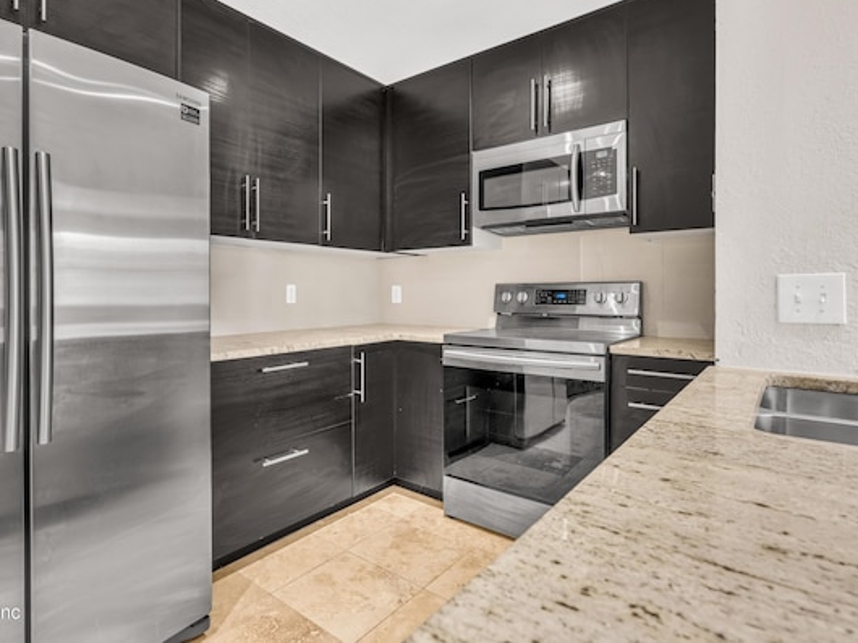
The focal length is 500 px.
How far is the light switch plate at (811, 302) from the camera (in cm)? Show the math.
Edges: (776, 298), (846, 298)
Real size: about 17.3 cm
Size in pixels = 846 - 776 = 70 px
Distance from the camera = focal length * real size / size in pixels = 500 * 17.3 / 70 = 123.6 cm
